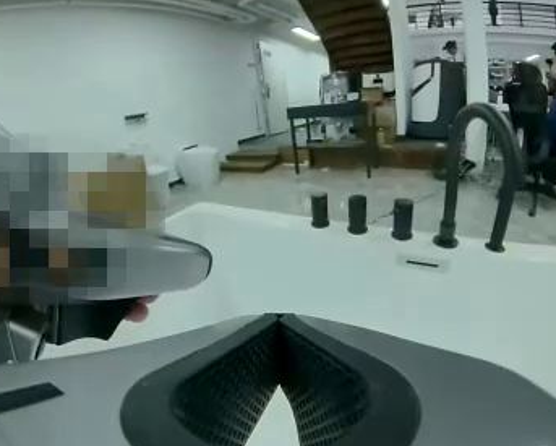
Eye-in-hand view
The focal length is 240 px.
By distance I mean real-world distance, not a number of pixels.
**Question:** So how far is point (183, 25) from point (286, 104)? Reply in plain English.
**Answer:** Straight-line distance, point (183, 25) to point (286, 104): 284 cm.

**Question:** Which is the more faraway one, point (219, 224) or point (183, 111)? Reply in plain English.
**Answer:** Comparing point (219, 224) with point (183, 111), the object at greater depth is point (183, 111).

**Question:** what is distance between point (219, 224) and point (269, 150)
Reply in plain English.
**Answer:** A straight line from point (219, 224) to point (269, 150) would be 310 cm long.

